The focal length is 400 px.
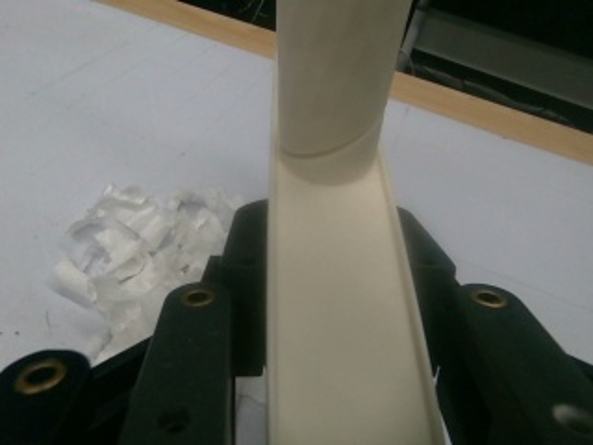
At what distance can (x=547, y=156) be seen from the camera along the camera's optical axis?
31.5cm

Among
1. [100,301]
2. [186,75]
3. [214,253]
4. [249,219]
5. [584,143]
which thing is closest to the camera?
[249,219]

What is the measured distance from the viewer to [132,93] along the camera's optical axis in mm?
287

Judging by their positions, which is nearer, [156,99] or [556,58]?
[156,99]

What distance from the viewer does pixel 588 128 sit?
1.458 meters

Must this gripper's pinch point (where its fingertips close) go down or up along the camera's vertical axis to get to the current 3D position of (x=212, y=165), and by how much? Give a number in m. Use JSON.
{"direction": "up", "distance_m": 0.041}

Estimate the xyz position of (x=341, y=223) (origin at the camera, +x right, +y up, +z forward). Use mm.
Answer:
(10, 0, 88)

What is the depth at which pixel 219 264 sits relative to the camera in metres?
0.085

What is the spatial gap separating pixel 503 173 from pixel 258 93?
190 mm

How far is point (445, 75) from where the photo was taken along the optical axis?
1.678 m

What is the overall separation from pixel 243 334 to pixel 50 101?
266mm

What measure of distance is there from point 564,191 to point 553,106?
4.686ft

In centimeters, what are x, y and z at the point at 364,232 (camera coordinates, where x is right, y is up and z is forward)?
(1.4, -0.2, 8.6)

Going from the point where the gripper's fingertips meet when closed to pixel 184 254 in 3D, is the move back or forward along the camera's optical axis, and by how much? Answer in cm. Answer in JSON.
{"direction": "forward", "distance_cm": 8.7}

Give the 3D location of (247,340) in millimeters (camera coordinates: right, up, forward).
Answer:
(-10, -23, 78)

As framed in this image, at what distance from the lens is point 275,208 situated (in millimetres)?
90

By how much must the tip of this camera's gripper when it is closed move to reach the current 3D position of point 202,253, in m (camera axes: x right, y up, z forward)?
(-0.053, -0.009, 0.090)

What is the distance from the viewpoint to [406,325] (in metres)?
0.073

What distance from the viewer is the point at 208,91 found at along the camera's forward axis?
0.995ft

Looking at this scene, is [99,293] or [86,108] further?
[86,108]

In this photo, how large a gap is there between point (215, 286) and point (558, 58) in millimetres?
1644

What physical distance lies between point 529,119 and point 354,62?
384mm

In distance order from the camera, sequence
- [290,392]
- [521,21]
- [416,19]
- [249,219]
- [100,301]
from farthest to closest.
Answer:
[416,19] > [521,21] > [100,301] > [249,219] > [290,392]

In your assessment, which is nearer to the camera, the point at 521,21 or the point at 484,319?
the point at 484,319

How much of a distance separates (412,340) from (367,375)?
10mm

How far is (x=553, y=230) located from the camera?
0.843ft

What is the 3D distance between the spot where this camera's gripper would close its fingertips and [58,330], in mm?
124
